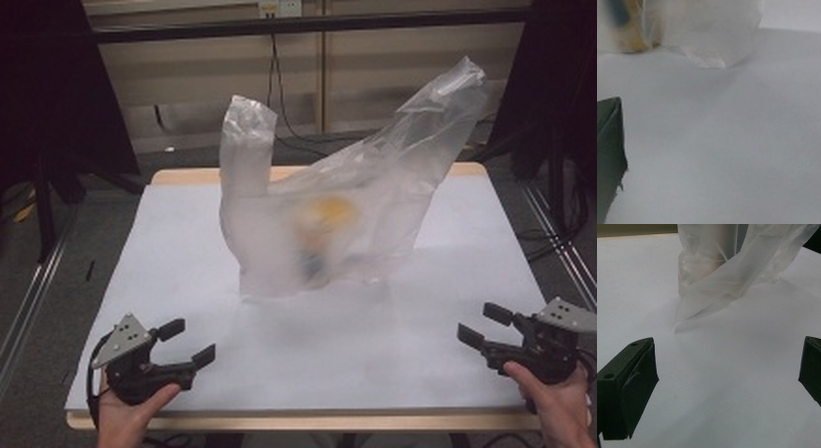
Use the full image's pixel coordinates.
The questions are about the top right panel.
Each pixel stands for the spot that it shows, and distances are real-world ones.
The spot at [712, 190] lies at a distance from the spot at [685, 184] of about 1.8 centimeters.
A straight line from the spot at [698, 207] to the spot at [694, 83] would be 11.7 centimeters long.
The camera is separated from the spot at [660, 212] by 18.9 centimeters.
